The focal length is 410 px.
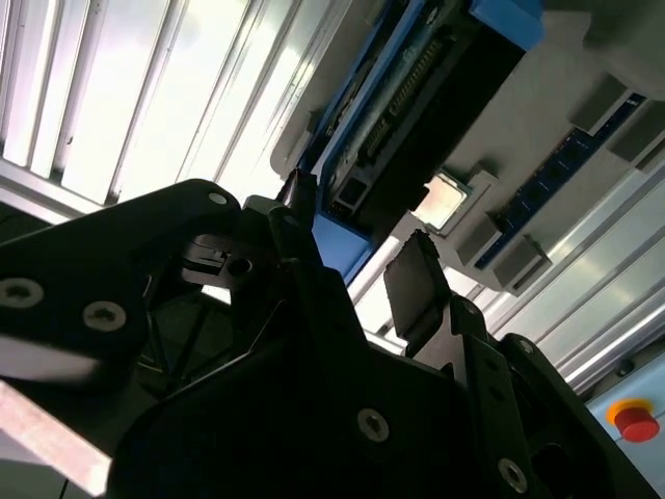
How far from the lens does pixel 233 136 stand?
0.274m

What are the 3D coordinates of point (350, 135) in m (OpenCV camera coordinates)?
(0.007, -0.038, 0.142)

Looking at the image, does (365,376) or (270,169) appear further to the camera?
(270,169)

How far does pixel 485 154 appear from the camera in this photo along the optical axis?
0.264m

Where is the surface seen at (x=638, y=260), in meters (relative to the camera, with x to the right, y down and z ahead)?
(0.237, 0.010, 0.314)

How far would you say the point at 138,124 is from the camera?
272mm

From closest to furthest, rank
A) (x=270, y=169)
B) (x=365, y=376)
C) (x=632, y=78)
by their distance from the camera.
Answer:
1. (x=365, y=376)
2. (x=632, y=78)
3. (x=270, y=169)

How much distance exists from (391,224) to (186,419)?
3.35 inches

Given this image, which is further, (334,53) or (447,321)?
(334,53)

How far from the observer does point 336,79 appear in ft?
0.802

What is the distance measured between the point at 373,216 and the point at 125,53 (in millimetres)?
215

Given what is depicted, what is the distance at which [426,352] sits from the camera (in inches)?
4.34

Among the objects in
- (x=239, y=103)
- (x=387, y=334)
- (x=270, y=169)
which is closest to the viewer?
(x=239, y=103)

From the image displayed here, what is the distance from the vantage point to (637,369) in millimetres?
339

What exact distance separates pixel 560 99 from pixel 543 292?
6.19 inches

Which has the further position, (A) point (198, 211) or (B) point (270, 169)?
(B) point (270, 169)

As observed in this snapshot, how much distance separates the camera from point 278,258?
97 millimetres

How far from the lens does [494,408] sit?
79 millimetres

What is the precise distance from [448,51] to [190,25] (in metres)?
0.194

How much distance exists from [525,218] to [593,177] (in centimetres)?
5.9

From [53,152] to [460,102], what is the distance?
28.8 cm

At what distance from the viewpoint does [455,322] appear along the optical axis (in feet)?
0.354

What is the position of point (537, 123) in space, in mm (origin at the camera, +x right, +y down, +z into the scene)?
(128, -77, 253)
